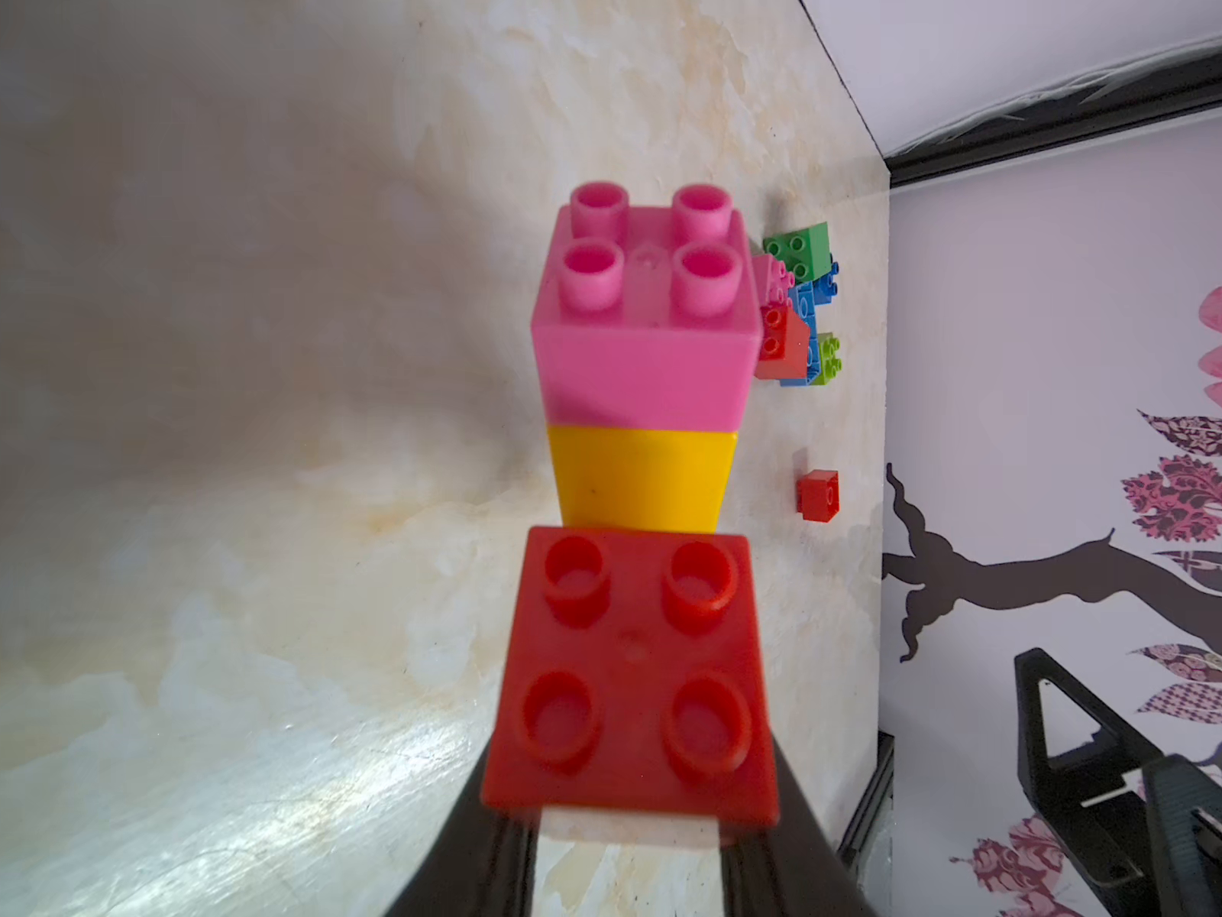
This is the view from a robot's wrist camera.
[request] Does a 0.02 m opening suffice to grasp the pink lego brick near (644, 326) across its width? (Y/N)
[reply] N
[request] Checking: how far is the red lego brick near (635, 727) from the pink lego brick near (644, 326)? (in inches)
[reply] Around 2 in, point to point.
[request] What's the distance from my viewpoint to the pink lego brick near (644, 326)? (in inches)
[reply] Somewhere near 3 in.
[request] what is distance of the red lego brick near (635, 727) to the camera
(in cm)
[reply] Somewhere near 6 cm.
